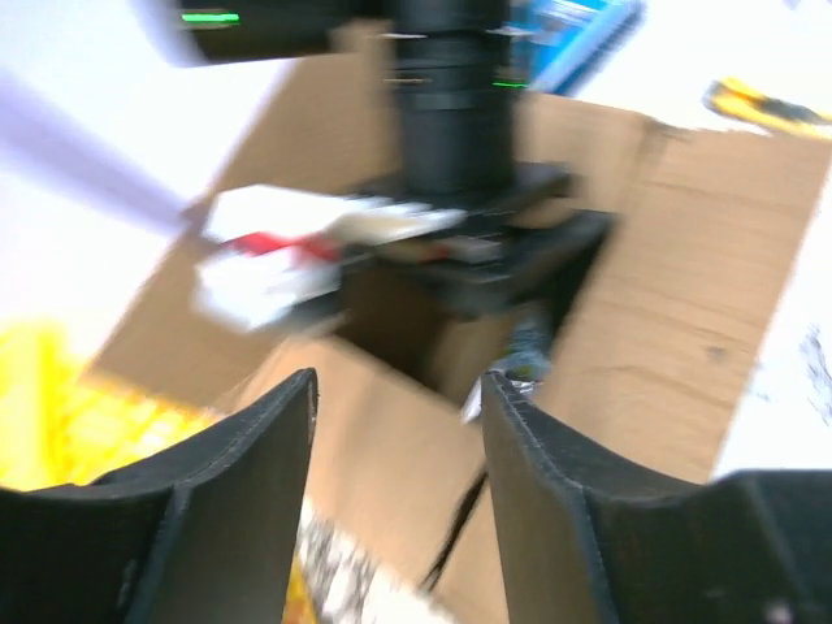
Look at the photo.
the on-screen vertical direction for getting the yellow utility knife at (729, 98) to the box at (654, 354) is down
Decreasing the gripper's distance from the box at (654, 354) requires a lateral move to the right.
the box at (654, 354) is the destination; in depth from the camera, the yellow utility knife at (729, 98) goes closer
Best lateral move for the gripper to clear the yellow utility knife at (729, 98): left.
